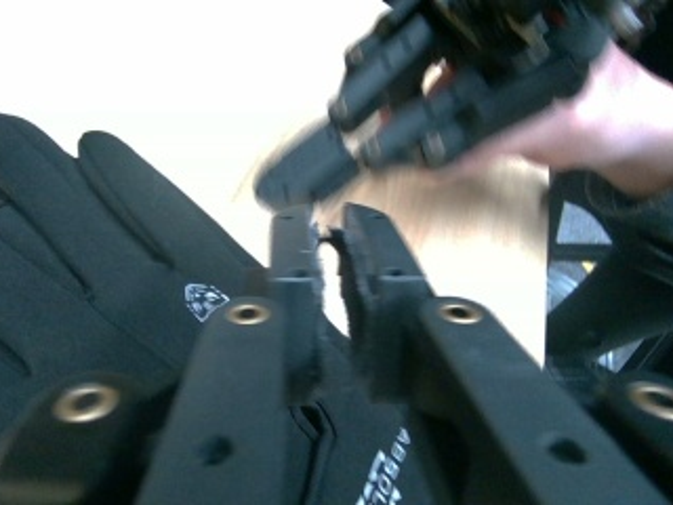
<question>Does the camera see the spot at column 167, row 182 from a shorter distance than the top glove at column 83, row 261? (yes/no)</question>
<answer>No.</answer>
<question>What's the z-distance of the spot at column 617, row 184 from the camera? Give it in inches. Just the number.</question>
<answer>10.5</answer>
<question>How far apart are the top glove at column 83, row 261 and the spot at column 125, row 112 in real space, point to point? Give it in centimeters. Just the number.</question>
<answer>8.3</answer>
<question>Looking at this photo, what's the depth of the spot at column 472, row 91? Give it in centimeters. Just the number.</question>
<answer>16.8</answer>
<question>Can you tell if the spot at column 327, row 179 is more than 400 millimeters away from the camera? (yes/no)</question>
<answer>No.</answer>
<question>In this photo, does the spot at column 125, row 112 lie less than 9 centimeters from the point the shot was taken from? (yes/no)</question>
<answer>No.</answer>
